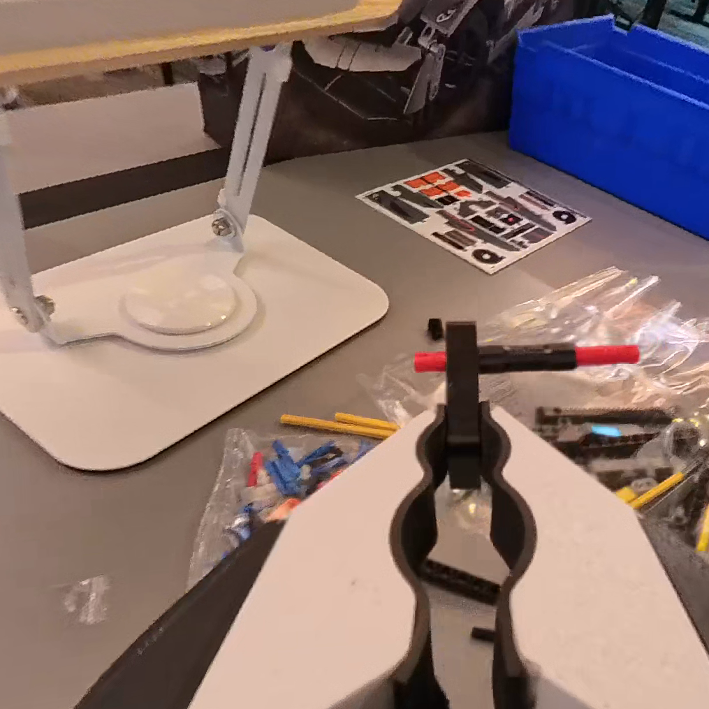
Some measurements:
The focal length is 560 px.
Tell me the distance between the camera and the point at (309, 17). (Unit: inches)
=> 13 in from the camera.
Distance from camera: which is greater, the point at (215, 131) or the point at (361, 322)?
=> The point at (215, 131) is the more distant one.
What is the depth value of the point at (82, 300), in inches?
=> Somewhere near 15 in.
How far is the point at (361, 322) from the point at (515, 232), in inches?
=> roughly 8 in
